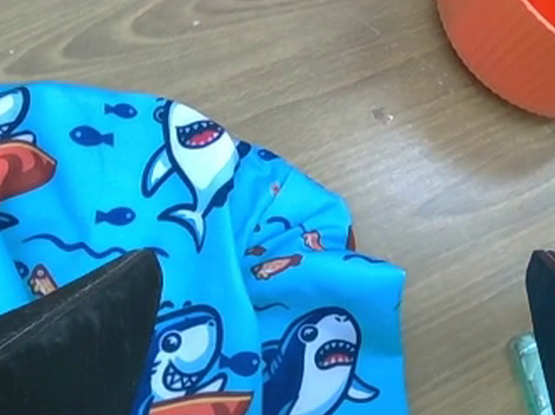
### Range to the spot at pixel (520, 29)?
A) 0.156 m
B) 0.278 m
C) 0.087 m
B

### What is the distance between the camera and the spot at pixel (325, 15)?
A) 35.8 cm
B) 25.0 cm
A

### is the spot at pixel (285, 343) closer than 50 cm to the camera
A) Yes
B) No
A

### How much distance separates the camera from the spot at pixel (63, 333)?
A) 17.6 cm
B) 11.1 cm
B

